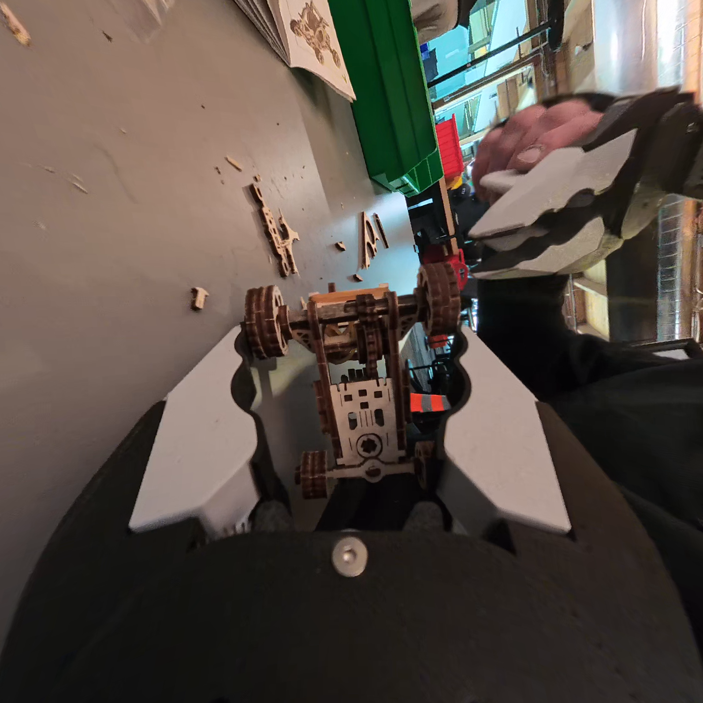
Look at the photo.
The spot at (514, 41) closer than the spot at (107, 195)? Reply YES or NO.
NO
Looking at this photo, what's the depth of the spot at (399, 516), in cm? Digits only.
21.7
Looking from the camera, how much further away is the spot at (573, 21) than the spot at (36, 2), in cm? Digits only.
442.5
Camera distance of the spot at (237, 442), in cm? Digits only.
7.3
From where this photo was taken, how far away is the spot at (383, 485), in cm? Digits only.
24.5
